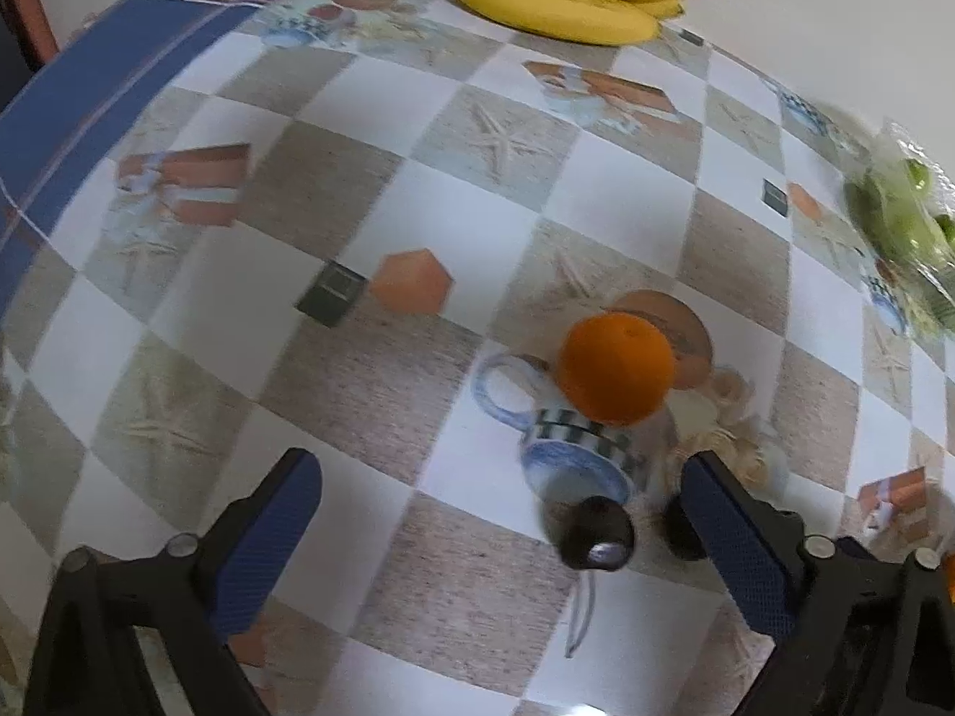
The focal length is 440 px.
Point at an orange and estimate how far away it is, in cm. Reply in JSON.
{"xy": [617, 363], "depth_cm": 13.6}
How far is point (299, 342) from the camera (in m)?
0.15
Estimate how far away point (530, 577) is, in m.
0.14
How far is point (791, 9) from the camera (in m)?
0.23
